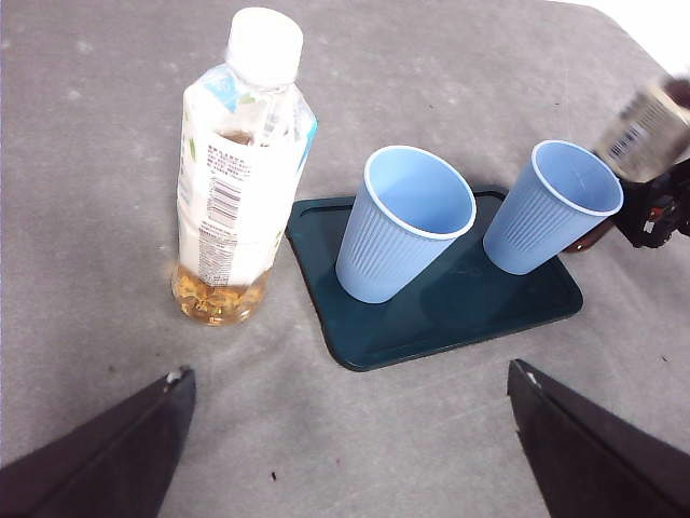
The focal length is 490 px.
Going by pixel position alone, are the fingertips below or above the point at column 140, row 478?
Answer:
above
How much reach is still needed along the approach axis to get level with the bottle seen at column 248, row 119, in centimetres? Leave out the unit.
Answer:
12.7
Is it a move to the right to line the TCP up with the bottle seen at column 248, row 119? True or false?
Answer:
false
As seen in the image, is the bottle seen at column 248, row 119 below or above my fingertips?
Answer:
above
